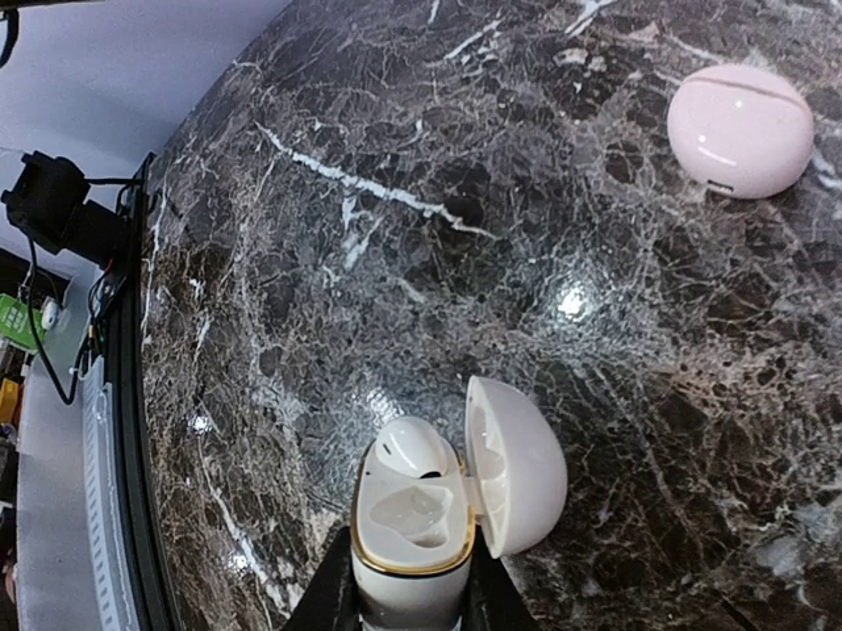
Q: What distance separates the white earbud seen at (408, 446) from the camera? Roughly is fine.
A: About 9 cm.
Q: Estimate how far from the lens the charging case seen at (413, 526) is. Roughly is fine.
A: About 7 cm.
